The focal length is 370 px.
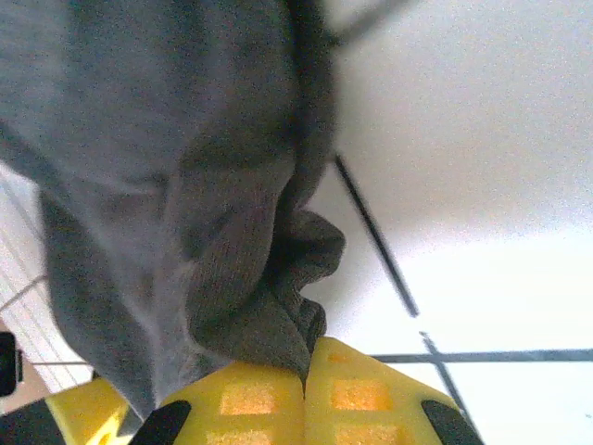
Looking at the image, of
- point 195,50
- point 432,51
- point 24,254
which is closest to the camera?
point 432,51

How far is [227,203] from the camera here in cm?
10.9

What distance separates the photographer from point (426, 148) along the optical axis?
94mm

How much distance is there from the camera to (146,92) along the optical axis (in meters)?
0.127

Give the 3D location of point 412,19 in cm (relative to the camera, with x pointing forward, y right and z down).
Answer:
(8.4, 2.7, -4.8)

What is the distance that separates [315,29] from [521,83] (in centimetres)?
5.2

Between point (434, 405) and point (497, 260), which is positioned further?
point (497, 260)

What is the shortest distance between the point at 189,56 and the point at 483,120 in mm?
85

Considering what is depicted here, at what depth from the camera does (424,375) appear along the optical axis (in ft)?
0.416

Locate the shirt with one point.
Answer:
(168, 185)

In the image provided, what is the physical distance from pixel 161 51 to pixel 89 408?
0.176m

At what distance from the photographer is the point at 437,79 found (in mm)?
86

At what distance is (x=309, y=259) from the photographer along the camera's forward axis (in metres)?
0.116

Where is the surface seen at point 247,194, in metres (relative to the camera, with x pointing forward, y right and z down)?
(0.108, -0.014, -0.010)

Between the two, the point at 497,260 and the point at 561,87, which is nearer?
the point at 561,87

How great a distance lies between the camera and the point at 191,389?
0.067 metres

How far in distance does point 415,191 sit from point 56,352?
0.513 metres

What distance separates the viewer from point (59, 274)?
0.202 meters
